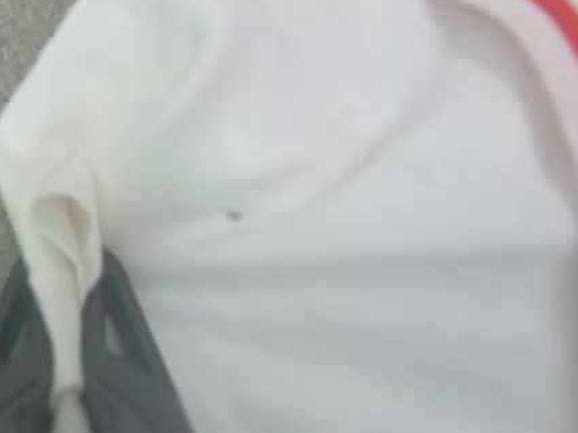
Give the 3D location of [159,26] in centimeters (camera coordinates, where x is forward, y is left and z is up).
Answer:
(10.3, 2.0, 3.0)

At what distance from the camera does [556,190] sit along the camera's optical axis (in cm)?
11.6

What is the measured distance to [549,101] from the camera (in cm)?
12.1

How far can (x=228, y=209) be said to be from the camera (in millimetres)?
99

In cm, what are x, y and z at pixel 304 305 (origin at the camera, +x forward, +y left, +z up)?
(10.0, -0.2, -1.3)

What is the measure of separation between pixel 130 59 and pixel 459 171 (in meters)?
0.053

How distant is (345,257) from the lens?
10.1 centimetres

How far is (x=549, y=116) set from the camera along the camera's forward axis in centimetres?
12.0

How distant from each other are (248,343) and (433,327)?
0.090ft

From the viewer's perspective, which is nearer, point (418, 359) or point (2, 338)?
point (2, 338)

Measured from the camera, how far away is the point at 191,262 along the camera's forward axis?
0.096 m

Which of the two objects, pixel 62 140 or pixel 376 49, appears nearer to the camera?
pixel 62 140

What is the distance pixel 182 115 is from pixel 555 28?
2.56 inches

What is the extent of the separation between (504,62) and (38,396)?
0.093 metres

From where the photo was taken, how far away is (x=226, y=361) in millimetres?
95

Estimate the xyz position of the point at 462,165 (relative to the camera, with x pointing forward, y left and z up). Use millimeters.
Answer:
(113, -25, 8)

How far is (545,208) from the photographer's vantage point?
0.373ft

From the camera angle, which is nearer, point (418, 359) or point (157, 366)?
point (157, 366)

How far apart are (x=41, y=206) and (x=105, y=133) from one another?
0.016 meters

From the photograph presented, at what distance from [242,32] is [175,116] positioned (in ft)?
0.062

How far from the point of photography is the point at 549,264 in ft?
0.368
